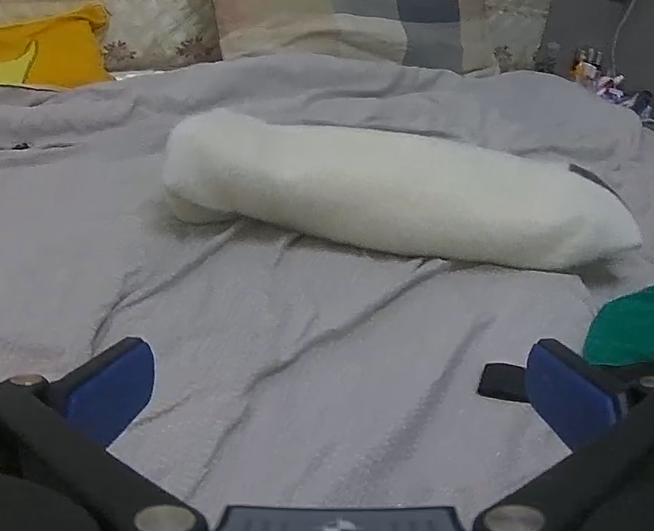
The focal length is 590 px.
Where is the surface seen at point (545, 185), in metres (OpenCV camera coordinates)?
(0.229, -0.082, 0.592)

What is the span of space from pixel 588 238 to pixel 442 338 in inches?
8.49

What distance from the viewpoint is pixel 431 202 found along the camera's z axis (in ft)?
1.888

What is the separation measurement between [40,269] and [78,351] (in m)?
0.147

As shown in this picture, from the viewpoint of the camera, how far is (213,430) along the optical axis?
1.121 feet

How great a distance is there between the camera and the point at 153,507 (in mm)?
66

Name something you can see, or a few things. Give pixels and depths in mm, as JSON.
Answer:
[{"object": "rolled cream blanket", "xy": [389, 200], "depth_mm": 574}, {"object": "checked pillow", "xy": [343, 1], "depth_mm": 1177}]

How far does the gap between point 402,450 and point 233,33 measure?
95.7 cm

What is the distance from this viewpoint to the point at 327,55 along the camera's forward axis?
3.760ft

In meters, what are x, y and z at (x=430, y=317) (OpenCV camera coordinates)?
(0.086, 0.044, 0.492)

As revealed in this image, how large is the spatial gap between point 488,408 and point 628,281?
288 millimetres

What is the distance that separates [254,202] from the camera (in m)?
0.570

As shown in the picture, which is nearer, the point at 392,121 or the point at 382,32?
the point at 392,121

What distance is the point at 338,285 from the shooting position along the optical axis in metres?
0.518

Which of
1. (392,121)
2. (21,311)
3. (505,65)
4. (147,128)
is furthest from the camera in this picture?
(505,65)

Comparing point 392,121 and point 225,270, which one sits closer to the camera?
point 225,270

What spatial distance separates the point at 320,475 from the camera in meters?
0.339

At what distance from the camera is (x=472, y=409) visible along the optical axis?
405 millimetres
